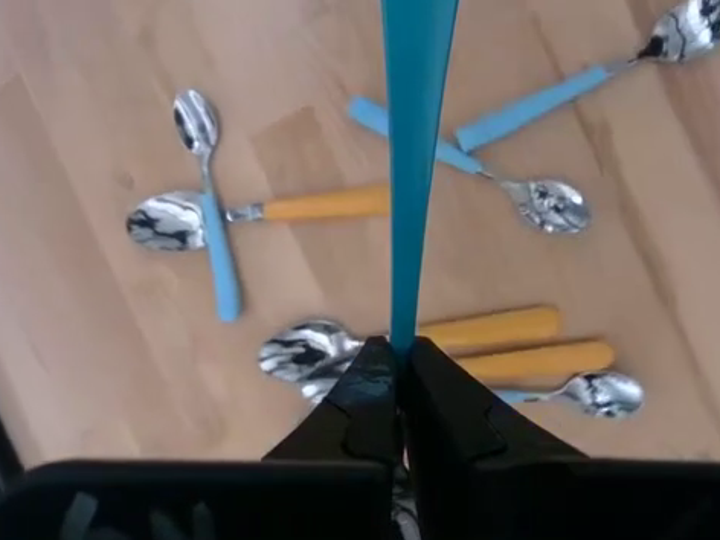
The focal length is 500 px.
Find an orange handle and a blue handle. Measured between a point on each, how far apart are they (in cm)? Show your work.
Orange handle: at (568, 359), depth ≈ 29.7 cm
Blue handle: at (501, 122), depth ≈ 28.8 cm
Difference across the image ≈ 14.6 cm
Depth difference = 29.7 - 28.8 = 0.9 cm
Distance = √(difference across the image² + depth difference²) = √(14.6² + 0.9²) = 14.6 cm
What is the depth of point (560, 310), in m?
0.300
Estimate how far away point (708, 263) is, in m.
0.279
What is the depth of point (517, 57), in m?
0.288
